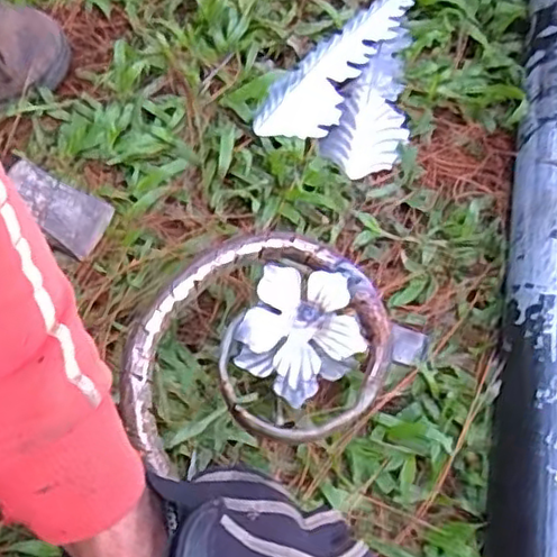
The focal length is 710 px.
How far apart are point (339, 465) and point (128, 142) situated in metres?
0.330

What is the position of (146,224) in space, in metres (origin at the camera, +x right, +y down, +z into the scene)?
(-0.113, -0.047, 0.600)

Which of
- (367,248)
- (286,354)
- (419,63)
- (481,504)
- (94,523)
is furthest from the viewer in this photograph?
(419,63)

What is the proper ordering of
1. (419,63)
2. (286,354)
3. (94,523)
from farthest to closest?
1. (419,63)
2. (286,354)
3. (94,523)

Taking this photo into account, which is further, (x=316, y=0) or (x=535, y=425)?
(x=316, y=0)

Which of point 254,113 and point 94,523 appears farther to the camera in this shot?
point 254,113

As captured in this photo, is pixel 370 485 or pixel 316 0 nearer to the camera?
pixel 370 485

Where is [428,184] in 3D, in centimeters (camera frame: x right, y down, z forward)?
(13.2, -8.3, 62.3)

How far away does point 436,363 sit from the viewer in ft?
1.818

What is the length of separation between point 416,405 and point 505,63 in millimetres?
341

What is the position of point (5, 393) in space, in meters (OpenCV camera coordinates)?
(-0.106, 0.045, 0.273)

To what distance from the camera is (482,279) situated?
1.898 ft

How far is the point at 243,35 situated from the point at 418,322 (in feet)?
1.050

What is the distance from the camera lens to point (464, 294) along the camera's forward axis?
1.889 feet

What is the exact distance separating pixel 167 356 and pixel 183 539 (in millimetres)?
243

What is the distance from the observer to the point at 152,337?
1.505 ft

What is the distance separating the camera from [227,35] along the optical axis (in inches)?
26.09

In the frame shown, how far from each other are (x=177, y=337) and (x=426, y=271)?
0.208 metres

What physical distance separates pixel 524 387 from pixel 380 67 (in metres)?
0.320

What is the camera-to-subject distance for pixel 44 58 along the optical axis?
2.060ft

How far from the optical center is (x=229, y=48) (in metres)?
0.656

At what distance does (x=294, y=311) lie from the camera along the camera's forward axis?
0.469m

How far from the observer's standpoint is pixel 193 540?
315 mm
